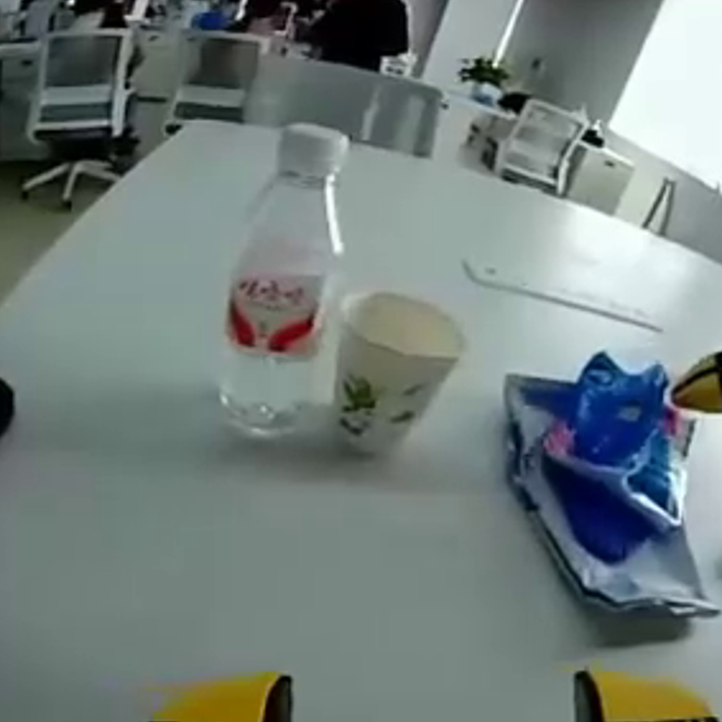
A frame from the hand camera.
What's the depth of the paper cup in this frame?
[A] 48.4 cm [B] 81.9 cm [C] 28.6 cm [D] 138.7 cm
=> [C]
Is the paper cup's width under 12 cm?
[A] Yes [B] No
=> [A]
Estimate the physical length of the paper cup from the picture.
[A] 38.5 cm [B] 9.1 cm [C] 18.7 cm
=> [B]
